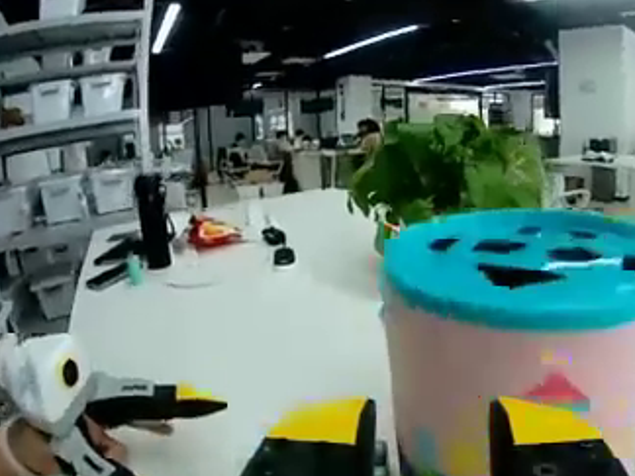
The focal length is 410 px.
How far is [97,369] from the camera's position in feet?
1.672

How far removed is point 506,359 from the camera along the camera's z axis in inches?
6.29

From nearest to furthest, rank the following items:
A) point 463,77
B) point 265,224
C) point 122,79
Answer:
point 265,224
point 122,79
point 463,77

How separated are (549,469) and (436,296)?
11.5cm

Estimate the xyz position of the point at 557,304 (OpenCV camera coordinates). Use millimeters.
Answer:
(97, 29, 147)

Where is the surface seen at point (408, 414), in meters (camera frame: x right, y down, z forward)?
(0.050, 0.106, 0.227)

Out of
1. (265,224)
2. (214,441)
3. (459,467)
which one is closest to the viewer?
(459,467)

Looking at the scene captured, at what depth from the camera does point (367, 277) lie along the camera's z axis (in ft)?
2.514

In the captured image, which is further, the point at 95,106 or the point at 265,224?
the point at 95,106

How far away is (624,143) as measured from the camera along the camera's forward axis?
3569 mm

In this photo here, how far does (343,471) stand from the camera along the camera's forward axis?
0.071 meters

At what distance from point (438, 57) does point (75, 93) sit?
14.425 feet

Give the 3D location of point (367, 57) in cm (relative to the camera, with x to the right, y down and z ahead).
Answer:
(60.8, -248.1, 528.4)

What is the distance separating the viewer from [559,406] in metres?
0.155

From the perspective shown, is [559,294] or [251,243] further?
[251,243]

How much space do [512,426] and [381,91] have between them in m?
5.847

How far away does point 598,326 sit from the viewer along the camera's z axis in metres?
0.140

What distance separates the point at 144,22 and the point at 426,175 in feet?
6.830

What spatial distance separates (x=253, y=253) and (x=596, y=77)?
471.0 centimetres

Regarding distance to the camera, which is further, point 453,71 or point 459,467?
point 453,71

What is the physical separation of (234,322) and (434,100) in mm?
5201

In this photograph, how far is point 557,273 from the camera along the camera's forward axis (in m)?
0.179

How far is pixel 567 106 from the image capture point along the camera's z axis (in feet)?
13.566
